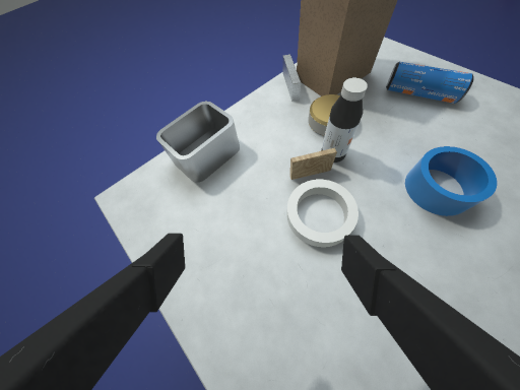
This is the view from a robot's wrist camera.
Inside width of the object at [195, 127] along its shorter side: 7.5 cm
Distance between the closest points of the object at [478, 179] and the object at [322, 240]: 9.7 cm
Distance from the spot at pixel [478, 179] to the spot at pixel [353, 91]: 23.5 cm
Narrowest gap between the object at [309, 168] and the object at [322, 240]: 2.3 cm
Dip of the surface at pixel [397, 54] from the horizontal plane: 0°
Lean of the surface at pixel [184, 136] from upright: 0°
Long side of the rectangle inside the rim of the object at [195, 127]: 10.5 cm
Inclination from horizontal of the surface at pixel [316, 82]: 90°
